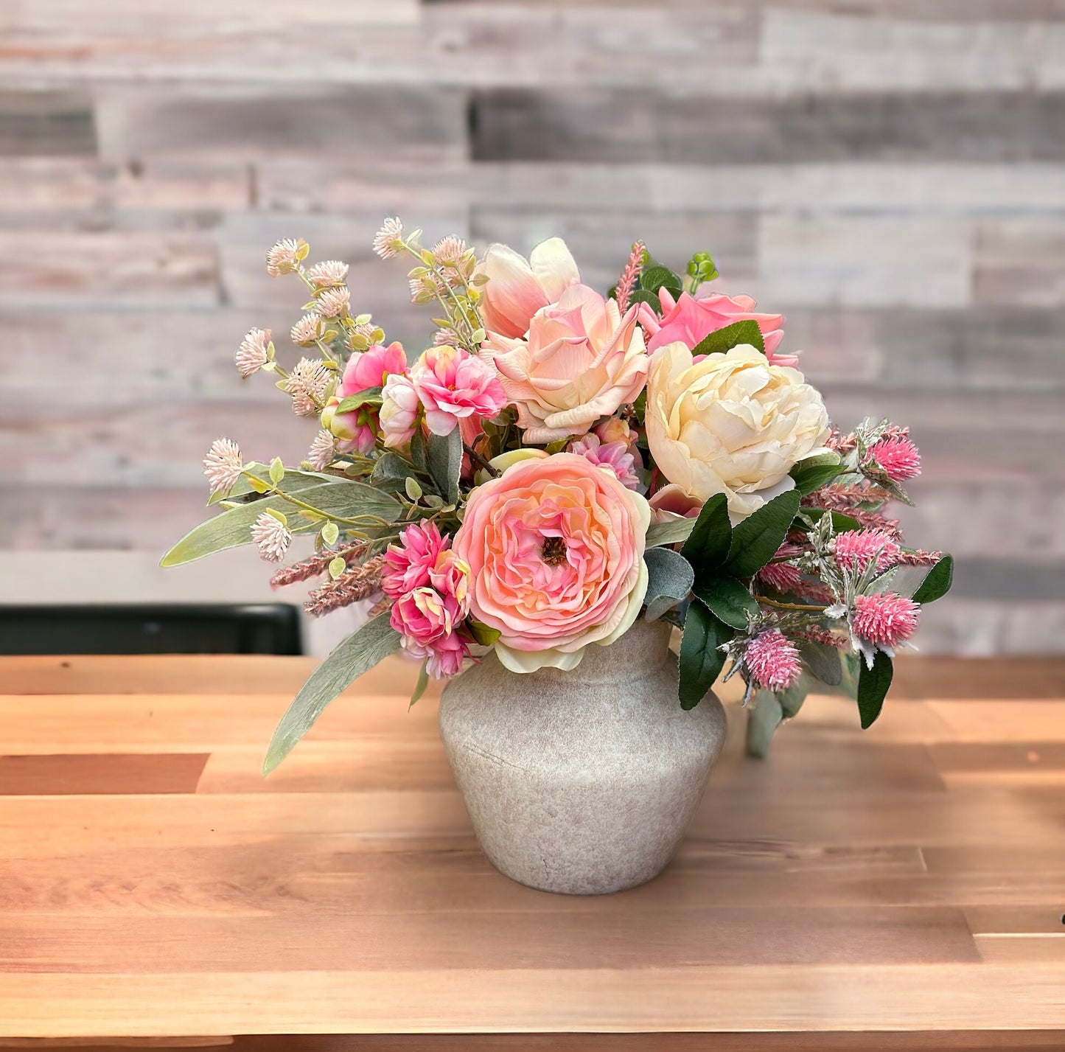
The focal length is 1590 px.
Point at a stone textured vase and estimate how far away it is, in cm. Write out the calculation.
Pixel: (581, 764)
Edges: (461, 791), (723, 730)
Apparent span = sqrt((723 - 461)^2 + (791 - 730)^2) = 269 px
Actual span: about 14.9 cm
Depth = focal length * actual span / apparent span = 1590 * 14.9 / 269 = 88.1 cm
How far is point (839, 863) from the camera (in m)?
0.955
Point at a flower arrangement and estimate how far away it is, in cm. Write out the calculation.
Pixel: (573, 481)
Edges: (217, 443), (951, 565)
Apparent span = sqrt((951 - 217)^2 + (565 - 443)^2) = 744 px
Actual span: about 39.2 cm
Depth = focal length * actual span / apparent span = 1590 * 39.2 / 744 = 83.8 cm
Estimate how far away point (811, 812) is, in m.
1.015
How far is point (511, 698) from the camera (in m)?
0.885
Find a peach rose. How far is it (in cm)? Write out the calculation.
Pixel: (554, 559)
Edges: (543, 666), (564, 453)
Apparent span = sqrt((564 - 543)^2 + (666 - 453)^2) = 214 px
Actual span: about 11.0 cm
Depth = focal length * actual span / apparent span = 1590 * 11.0 / 214 = 81.7 cm
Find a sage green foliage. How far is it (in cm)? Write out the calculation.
Pixel: (247, 513)
Edges: (162, 558), (396, 500)
Apparent span = sqrt((396 - 162)^2 + (558 - 500)^2) = 241 px
Actual span: about 12.9 cm
Depth = focal length * actual span / apparent span = 1590 * 12.9 / 241 = 85.1 cm
